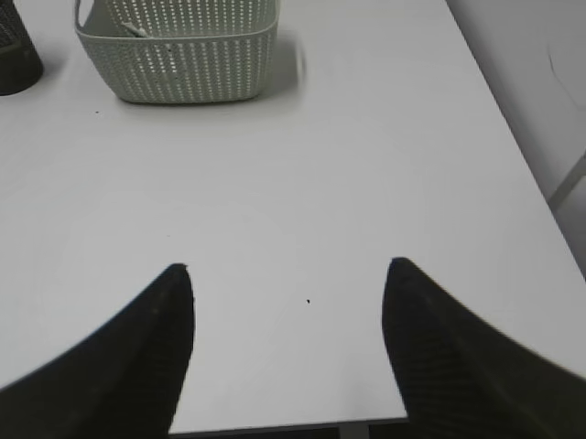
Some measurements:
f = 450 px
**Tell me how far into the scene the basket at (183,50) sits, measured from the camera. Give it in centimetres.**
43.5 centimetres

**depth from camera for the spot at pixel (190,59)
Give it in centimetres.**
44.5 centimetres

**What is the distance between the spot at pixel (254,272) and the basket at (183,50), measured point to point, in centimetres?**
22.5 centimetres

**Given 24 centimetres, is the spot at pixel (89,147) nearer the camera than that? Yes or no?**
no

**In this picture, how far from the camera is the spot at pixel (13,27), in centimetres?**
48.3 centimetres

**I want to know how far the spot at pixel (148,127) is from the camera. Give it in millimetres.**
482 millimetres

